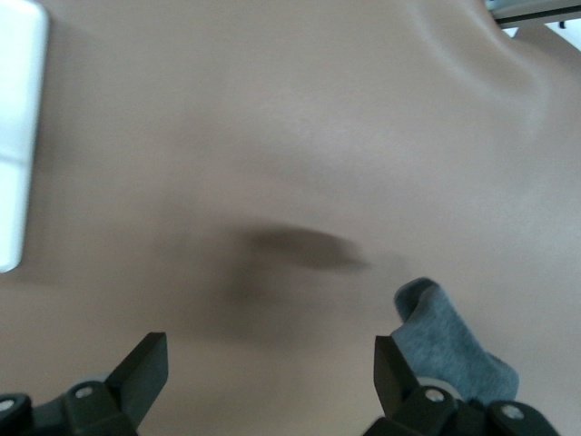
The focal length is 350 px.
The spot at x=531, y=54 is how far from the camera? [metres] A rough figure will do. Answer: Approx. 0.47 m
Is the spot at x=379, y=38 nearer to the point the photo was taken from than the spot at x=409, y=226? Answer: Yes
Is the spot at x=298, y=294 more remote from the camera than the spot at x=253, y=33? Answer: Yes
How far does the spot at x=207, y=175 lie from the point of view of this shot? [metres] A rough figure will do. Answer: Approx. 0.38 m
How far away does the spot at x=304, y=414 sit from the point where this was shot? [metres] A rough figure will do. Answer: Approx. 0.57 m
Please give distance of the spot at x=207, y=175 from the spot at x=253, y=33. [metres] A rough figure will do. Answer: Approx. 0.15 m
